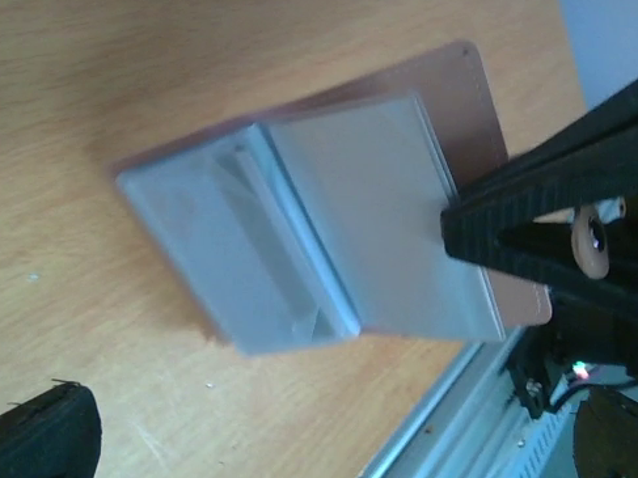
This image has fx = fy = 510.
Q: Determine whether the surface at x=532, y=476 or the surface at x=174, y=248 is closer to the camera. Tell me briefly.
A: The surface at x=174, y=248.
Q: Tell which is farther away: the surface at x=56, y=218 or the surface at x=313, y=168. Tell me briefly.
A: The surface at x=56, y=218 is further away.
Q: Range to the surface at x=261, y=232? Tell me briefly.
A: That's 18.7 cm.
Q: Estimate how far the surface at x=174, y=248 lies from the surface at x=56, y=218 in the physical scene. Tell me briefly.
A: It comes to 5.0 cm.
Q: How far apart are the surface at x=313, y=168 and the surface at x=261, y=232 in real space, point to point? Tell me briefly.
A: It comes to 3.8 cm.
Q: The surface at x=592, y=296 and the surface at x=532, y=476: distance? Tell me briefly.
A: Around 39.9 cm.
